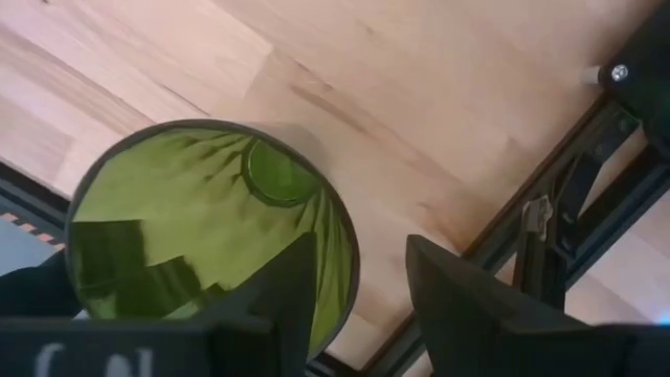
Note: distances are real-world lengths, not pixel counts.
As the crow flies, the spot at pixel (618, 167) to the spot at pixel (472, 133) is 11cm.
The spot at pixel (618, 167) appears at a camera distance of 24cm.
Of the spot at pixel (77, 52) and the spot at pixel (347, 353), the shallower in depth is the spot at pixel (77, 52).
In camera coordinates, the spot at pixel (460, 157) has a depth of 25cm.
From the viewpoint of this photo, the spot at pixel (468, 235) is 27cm away.
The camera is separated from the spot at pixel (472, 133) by 25cm.
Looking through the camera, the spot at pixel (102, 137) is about 25cm away.
